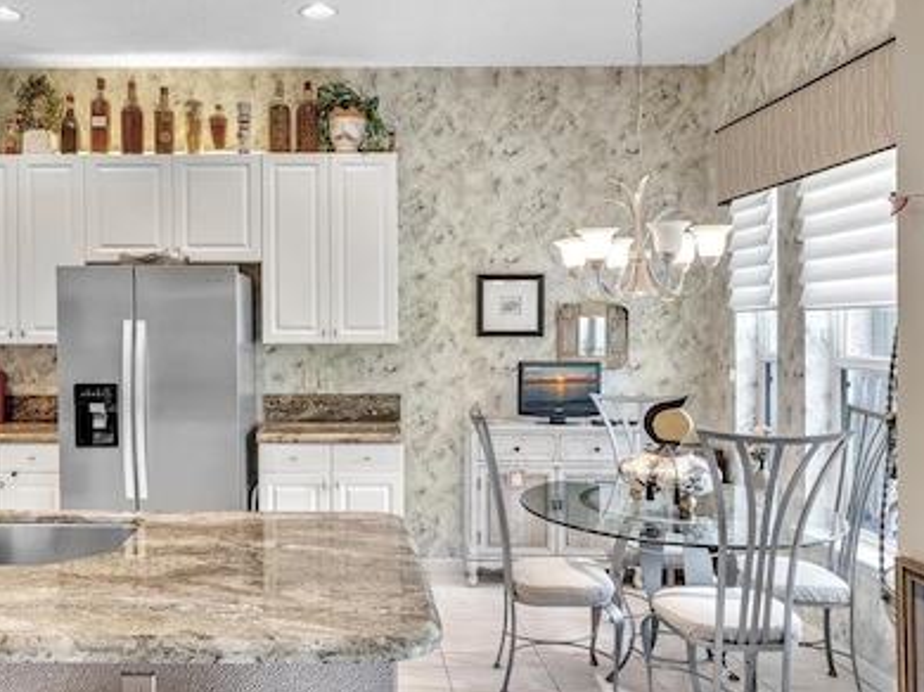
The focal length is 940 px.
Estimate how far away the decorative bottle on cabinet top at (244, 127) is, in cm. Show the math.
Edges: (244, 101), (244, 153)
Real size ≈ 27.4 cm
Apparent size = 153 − 101 = 52 px
Depth = focal length × real size / apparent size = 940 × 27.4 / 52 = 495.3 cm
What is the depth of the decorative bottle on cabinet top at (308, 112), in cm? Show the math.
Edges: (307, 80), (307, 152)
Real size ≈ 38.4 cm
Apparent size = 152 − 80 = 72 px
Depth = focal length × real size / apparent size = 940 × 38.4 / 72 = 501.3 cm
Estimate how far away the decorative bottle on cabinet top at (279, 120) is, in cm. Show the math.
Edges: (279, 79), (279, 153)
Real size ≈ 39.0 cm
Apparent size = 153 − 79 = 74 px
Depth = focal length × real size / apparent size = 940 × 39.0 / 74 = 495.4 cm
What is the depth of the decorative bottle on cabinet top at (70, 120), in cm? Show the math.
Edges: (69, 93), (69, 154)
Real size ≈ 32.1 cm
Apparent size = 154 − 93 = 61 px
Depth = focal length × real size / apparent size = 940 × 32.1 / 61 = 494.7 cm
